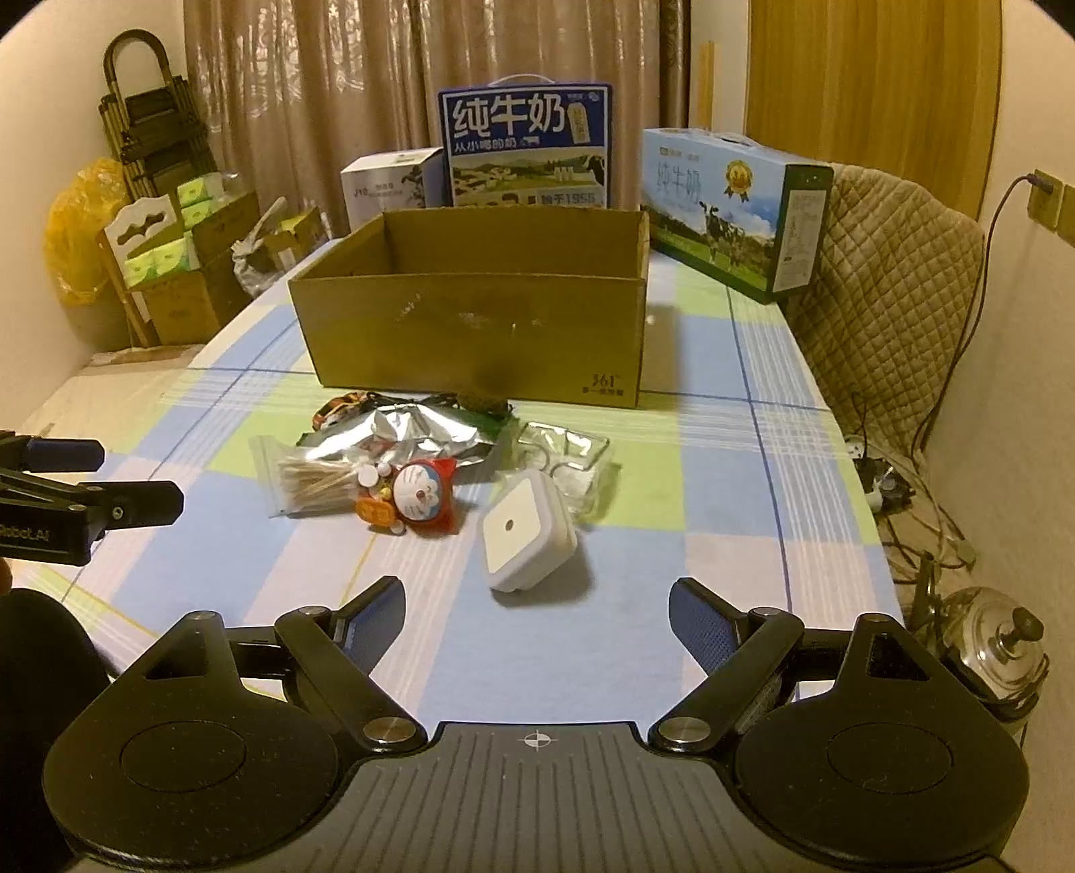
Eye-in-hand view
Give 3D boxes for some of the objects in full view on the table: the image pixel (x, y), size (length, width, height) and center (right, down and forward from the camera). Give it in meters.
- white square box: [529, 532]; [0.063, 0.052, 0.060]; [-0.009, 0.065, 0.312] m
- red Doraemon toy: [422, 491]; [0.049, 0.030, 0.045]; [-0.078, 0.044, 0.352] m

